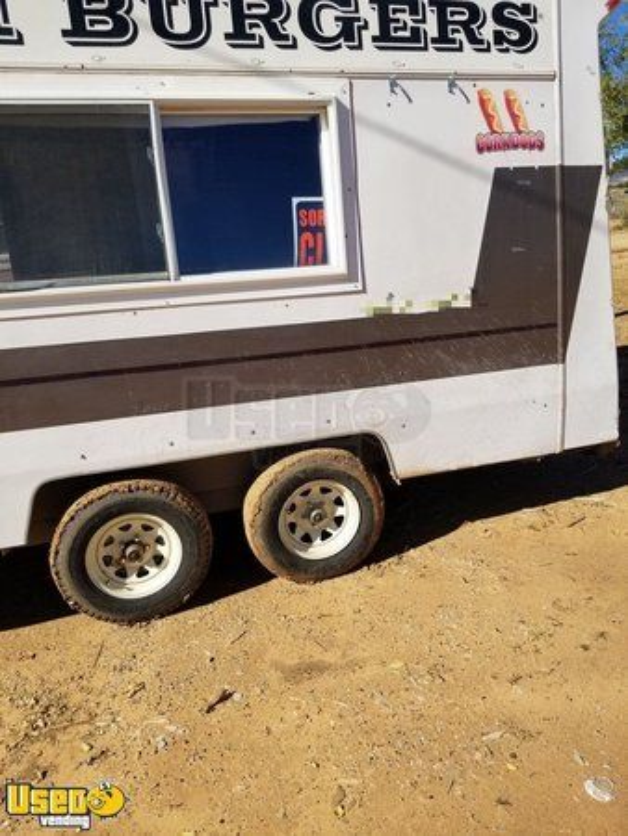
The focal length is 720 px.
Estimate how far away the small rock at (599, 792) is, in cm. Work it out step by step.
Opposite edges: (584, 790), (614, 790)
True span ≈ 11.3 cm
Span in pixels = 614 - 584 = 30 px
Depth = focal length * true span / span in pixels = 720 * 11.3 / 30 = 271.2 cm
